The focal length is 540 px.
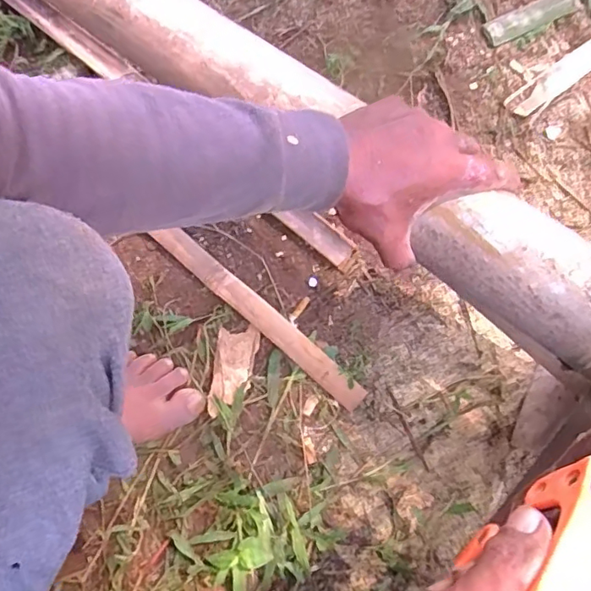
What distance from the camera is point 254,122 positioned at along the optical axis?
33.9 cm

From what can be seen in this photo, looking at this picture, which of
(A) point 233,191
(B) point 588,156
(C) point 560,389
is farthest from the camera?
(B) point 588,156

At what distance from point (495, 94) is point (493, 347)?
34.2cm

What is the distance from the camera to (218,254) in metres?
0.650

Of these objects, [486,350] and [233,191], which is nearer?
[233,191]

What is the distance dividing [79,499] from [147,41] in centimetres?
40.1

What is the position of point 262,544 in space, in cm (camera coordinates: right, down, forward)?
(-3.2, 23.9, 51.3)

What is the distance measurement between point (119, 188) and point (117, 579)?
1.365 feet

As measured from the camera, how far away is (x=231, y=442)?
0.572 meters

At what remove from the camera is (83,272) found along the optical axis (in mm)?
226

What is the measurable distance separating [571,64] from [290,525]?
0.691 m

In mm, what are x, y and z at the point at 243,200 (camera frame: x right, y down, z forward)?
(-33, -60, 344)

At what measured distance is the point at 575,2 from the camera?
76.8 cm

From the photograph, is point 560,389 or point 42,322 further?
point 560,389

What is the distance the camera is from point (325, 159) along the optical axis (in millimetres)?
355

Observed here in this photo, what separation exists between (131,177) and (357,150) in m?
0.152

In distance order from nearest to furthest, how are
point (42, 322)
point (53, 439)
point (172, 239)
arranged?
point (42, 322), point (53, 439), point (172, 239)

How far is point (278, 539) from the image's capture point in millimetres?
525

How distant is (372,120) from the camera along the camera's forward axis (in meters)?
0.384

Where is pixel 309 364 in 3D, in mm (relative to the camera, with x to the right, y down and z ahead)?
(15, 76, 592)

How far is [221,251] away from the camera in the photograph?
0.650 meters

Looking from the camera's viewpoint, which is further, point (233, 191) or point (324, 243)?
point (324, 243)

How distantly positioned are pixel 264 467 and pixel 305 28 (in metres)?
0.572
